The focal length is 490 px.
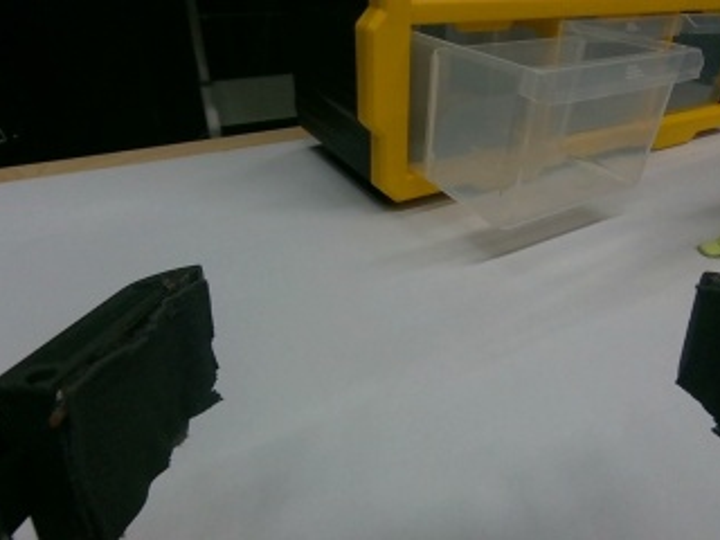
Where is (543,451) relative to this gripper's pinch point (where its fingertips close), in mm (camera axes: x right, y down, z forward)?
(44, 55, 50)

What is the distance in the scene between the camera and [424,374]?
195 millimetres

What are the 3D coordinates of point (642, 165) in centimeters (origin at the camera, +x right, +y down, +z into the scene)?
(16.9, -6.3, 27.8)

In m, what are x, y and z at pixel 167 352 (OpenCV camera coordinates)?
(-0.029, 0.013, 0.077)

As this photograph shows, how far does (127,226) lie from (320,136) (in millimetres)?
146

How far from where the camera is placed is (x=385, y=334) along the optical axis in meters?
0.216

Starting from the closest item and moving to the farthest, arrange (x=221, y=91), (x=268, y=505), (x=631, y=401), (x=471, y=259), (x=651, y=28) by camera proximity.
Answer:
(x=268, y=505) < (x=631, y=401) < (x=471, y=259) < (x=651, y=28) < (x=221, y=91)

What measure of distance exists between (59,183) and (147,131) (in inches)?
55.09

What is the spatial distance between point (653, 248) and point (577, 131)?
0.092 m

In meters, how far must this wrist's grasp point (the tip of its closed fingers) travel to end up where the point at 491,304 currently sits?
0.126

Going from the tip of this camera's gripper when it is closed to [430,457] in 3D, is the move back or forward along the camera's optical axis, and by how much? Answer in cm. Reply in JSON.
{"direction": "forward", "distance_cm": 5.1}

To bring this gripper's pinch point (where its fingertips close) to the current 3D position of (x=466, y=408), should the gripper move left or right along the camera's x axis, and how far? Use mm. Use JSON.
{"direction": "right", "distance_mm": 21}

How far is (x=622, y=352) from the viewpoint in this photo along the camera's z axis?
20.1 centimetres

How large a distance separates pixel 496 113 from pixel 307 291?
12.4 cm

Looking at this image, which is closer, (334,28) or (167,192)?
(334,28)

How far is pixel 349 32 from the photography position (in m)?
0.281

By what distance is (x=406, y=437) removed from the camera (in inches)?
6.70

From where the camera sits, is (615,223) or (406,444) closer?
(406,444)

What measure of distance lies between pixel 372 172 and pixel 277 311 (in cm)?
11.8

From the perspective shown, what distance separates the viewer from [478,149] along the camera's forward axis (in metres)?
0.243

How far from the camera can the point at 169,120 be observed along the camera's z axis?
1.613 m

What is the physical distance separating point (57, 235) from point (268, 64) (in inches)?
58.06

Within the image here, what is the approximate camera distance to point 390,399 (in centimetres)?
18.5

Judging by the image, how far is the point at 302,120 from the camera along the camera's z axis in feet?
1.293

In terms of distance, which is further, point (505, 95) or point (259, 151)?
point (259, 151)

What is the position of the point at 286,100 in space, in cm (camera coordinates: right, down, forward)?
(-24.3, -57.2, 166.9)

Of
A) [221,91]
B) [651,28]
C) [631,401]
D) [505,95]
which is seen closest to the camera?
[631,401]
